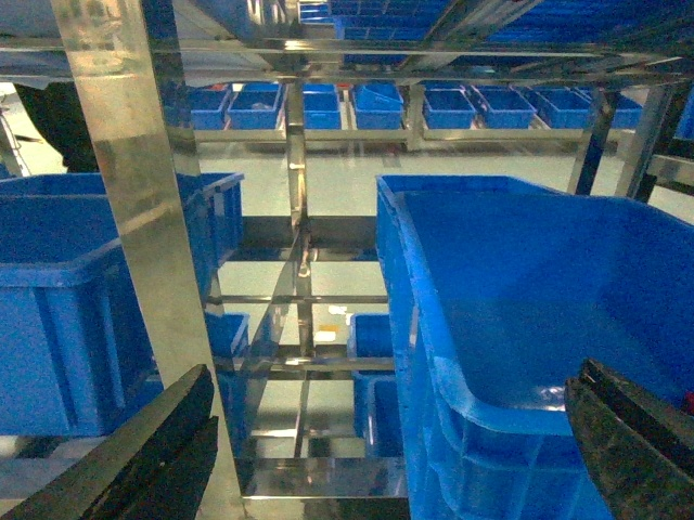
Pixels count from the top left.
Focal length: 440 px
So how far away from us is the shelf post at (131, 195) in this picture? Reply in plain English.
Around 225 mm.
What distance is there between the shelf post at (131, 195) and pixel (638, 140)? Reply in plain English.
I'd say 1017 mm.
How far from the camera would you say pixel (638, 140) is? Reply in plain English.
Estimated at 918 mm.
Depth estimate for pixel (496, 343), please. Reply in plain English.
Looks like 557 mm.
